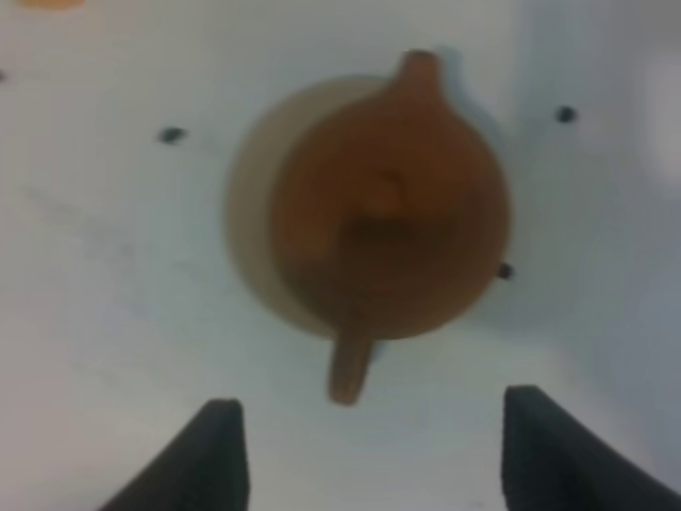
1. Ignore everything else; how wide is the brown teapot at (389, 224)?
8.2 cm
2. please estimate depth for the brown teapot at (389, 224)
Somewhere near 20.6 cm.
